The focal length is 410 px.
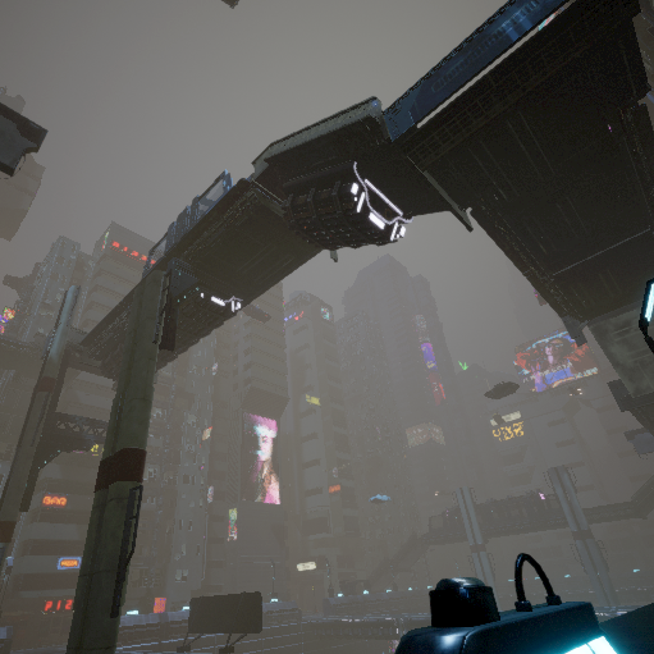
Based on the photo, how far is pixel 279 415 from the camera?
247 feet

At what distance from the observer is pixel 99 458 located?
47671 millimetres

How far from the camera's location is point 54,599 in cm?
4094

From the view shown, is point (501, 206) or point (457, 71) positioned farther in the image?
point (501, 206)

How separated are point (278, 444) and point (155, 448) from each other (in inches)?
879

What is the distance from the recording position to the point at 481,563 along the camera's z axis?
199 feet

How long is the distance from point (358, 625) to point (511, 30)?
52503 millimetres

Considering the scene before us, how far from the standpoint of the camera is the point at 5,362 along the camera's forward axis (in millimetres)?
42763

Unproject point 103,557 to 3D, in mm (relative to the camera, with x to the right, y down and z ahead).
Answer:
(-6795, 6934, 11876)

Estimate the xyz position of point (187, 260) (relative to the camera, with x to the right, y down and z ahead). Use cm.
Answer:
(-728, -345, 2067)

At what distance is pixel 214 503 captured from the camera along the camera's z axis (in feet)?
201

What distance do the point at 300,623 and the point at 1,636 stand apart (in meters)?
30.6

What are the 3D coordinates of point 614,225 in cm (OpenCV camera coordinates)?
(1144, -406, 1727)

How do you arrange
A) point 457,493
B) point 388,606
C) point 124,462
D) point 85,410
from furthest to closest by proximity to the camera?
1. point 457,493
2. point 388,606
3. point 85,410
4. point 124,462

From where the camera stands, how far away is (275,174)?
58.6 feet

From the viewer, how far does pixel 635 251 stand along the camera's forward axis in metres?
18.8

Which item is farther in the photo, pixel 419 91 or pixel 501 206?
pixel 501 206

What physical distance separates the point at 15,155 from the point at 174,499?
5165cm

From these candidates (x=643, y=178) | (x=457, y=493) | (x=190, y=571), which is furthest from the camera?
(x=457, y=493)

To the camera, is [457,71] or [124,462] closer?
[457,71]

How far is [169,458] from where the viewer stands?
5745 centimetres

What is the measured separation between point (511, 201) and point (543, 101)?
12.1ft

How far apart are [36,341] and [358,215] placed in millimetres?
41784
